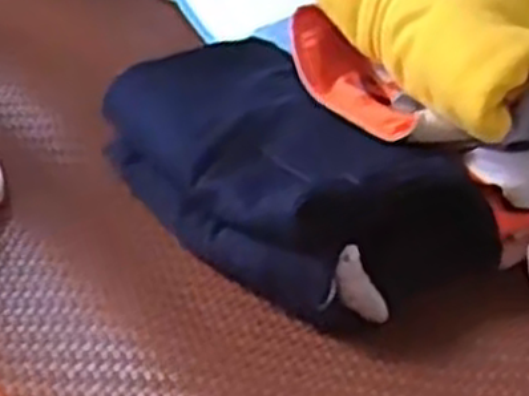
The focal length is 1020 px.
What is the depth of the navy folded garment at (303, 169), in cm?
68.1
